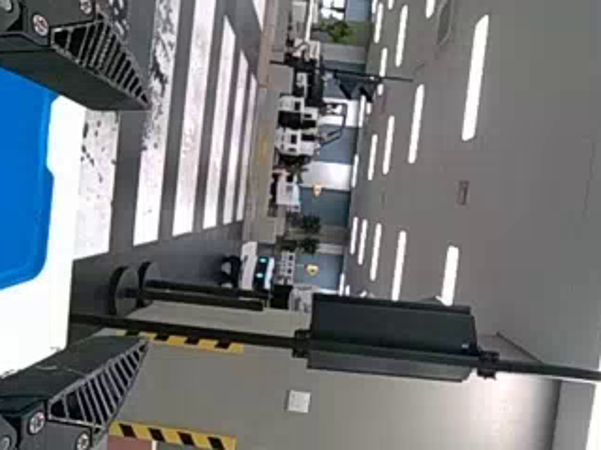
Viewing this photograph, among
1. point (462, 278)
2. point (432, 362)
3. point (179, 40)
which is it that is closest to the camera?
point (432, 362)

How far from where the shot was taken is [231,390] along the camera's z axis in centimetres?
241.4

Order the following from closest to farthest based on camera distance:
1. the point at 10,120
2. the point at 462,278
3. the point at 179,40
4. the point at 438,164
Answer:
the point at 10,120, the point at 179,40, the point at 462,278, the point at 438,164

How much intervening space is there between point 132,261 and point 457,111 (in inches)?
149.97

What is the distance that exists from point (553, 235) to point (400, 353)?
1.618 meters

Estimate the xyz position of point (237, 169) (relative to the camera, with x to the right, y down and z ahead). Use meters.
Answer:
(-0.855, -0.754, 5.517)

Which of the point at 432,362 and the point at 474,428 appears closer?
the point at 432,362

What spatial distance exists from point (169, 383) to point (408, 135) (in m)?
5.542

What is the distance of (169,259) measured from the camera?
324.8 centimetres

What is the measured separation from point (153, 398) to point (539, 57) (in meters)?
3.547

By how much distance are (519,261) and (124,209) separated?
107.97 inches

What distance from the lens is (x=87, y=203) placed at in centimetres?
199.6

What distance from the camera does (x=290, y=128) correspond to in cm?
904.9

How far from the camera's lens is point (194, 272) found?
3971 mm

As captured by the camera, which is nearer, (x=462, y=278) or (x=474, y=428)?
(x=474, y=428)

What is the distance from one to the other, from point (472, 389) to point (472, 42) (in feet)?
11.922

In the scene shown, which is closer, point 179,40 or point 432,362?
point 432,362

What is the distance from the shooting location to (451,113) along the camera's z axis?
477.7cm

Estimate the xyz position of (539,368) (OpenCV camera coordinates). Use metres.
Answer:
(0.964, 0.580, 1.634)

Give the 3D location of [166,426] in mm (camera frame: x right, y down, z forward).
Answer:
(-813, 1224, 2447)

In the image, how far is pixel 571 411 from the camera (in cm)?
223.7

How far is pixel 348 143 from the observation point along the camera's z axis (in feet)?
37.540

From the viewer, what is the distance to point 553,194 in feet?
8.722
